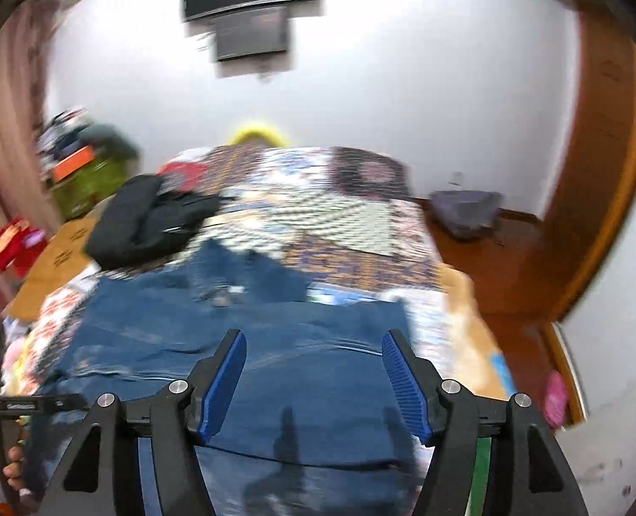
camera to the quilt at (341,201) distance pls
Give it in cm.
Approximately 63.9 cm
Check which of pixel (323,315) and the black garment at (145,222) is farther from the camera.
The black garment at (145,222)
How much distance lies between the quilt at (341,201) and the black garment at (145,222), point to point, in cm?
Approximately 45.0 cm
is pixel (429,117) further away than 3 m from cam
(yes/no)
No
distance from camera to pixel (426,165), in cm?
Approximately 146.3 cm
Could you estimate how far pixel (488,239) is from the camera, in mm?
Approximately 1403 mm
